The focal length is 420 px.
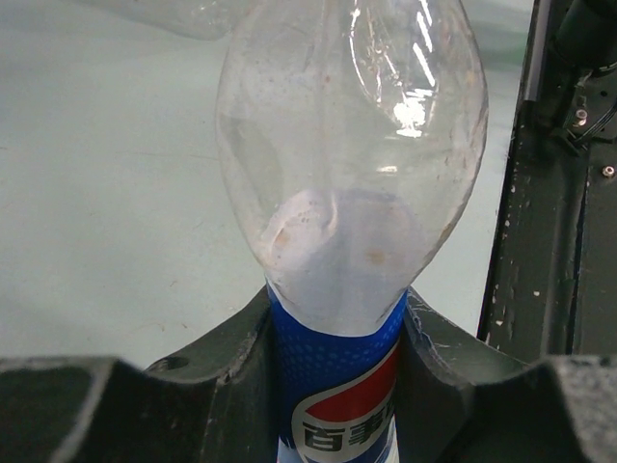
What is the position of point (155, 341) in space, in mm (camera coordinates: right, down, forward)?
(-117, 86, 333)

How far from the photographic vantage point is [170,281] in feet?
1.150

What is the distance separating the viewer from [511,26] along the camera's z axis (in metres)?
0.414

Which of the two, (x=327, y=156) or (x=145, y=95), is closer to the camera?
(x=327, y=156)

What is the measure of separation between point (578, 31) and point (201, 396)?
0.423 meters

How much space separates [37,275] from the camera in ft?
1.212

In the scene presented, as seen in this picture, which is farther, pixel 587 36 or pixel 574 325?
pixel 587 36

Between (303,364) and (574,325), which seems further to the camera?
(574,325)

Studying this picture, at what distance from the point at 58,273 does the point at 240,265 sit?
156 millimetres

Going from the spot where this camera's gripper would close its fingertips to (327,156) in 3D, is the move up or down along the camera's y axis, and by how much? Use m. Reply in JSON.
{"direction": "up", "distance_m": 0.031}

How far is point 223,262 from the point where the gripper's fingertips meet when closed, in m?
0.218

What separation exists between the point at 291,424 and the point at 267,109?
0.079 metres

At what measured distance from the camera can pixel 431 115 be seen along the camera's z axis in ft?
0.244

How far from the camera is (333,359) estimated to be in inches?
3.51

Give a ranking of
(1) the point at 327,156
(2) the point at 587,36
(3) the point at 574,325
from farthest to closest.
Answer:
(2) the point at 587,36 → (3) the point at 574,325 → (1) the point at 327,156

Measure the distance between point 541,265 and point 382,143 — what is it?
0.294 meters

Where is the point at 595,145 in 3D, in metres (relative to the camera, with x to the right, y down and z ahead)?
(0.253, -0.076, 0.341)

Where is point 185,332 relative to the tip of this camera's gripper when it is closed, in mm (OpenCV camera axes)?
(-107, 60, 184)

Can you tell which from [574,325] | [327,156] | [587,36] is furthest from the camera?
[587,36]

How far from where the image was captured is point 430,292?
0.318 meters

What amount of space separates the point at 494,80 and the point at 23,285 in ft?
1.513

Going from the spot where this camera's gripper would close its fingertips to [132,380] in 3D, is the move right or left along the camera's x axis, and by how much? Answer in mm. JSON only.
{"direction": "left", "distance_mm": 29}

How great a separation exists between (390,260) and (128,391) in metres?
0.050

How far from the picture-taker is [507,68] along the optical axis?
393 mm

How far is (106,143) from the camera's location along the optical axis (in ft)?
1.365

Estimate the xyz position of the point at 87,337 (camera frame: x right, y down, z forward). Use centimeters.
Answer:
(-17.3, 8.3, 34.2)

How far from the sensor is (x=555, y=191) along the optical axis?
0.331 metres
